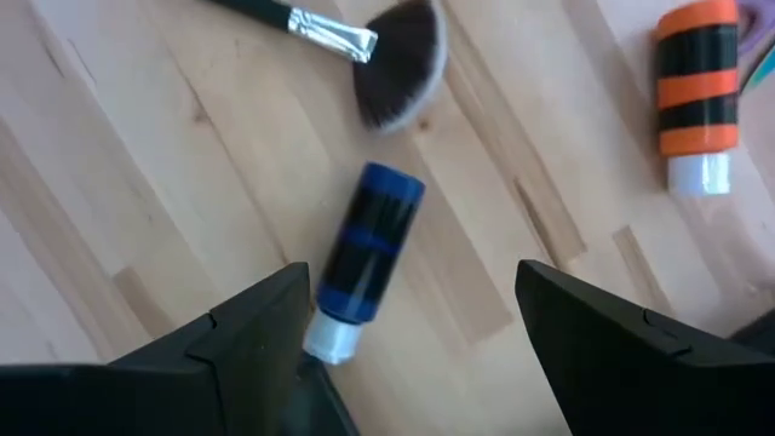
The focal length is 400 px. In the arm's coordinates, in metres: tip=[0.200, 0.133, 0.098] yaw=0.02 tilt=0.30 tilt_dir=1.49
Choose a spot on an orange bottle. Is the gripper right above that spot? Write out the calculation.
Orange bottle: at (696, 97)
Spot straight below the gripper: (402, 242)
Gap right in the picture ≈ 0.153 m
Gap up in the picture ≈ 0.074 m
Picture right, in the arm's axes = (cos(yaw), sin(yaw)) = (cos(0.02), sin(0.02)) = (1.000, 0.020)
Picture up, in the arm's axes = (-sin(yaw), cos(yaw)) = (-0.020, 1.000)
Move = gap right × picture right + gap up × picture up = 0.153 × (1.000, 0.020) + 0.074 × (-0.020, 1.000) = (0.152, 0.077) m
Goal = tip + move = (0.200, 0.133) + (0.152, 0.077) = (0.352, 0.210) m
Length of the move = √(0.152² + 0.077²) = 0.170 m
Lined up (within 0.02 m)? 0.170 ≥ 0.02, so no
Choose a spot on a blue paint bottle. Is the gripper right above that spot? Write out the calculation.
Blue paint bottle: at (366, 257)
Spot straight below the gripper: (402, 242)
Gap right in the picture ≈ -0.018 m
Gap up in the picture ≈ -0.006 m
Picture right, in the arm's axes = (cos(yaw), sin(yaw)) = (cos(0.02), sin(0.02)) = (1.000, 0.020)
Picture up, in the arm's axes = (-sin(yaw), cos(yaw)) = (-0.020, 1.000)
Move = gap right × picture right + gap up × picture up = -0.018 × (1.000, 0.020) + (-0.006) × (-0.020, 1.000) = (-0.018, -0.006) m
Goal = tip + move = (0.200, 0.133) + (-0.018, -0.006) = (0.182, 0.127) m
Length of the move = √((-0.018)² + (-0.006)²) = 0.019 m
Lined up (within 0.02 m)? 0.019 < 0.02, so yes
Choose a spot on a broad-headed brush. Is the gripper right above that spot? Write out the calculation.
Broad-headed brush: at (394, 63)
Spot straight below the gripper: (402, 242)
Gap right in the picture ≈ -0.003 m
Gap up in the picture ≈ 0.092 m
Picture right, in the arm's axes = (cos(yaw), sin(yaw)) = (cos(0.02), sin(0.02)) = (1.000, 0.020)
Picture up, in the arm's axes = (-sin(yaw), cos(yaw)) = (-0.020, 1.000)
Move = gap right × picture right + gap up × picture up = -0.003 × (1.000, 0.020) + 0.092 × (-0.020, 1.000) = (-0.005, 0.092) m
Goal = tip + move = (0.200, 0.133) + (-0.005, 0.092) = (0.195, 0.225) m
Length of the move = √((-0.005)² + 0.092²) = 0.092 m
Lined up (within 0.02 m)? 0.092 ≥ 0.02, so no
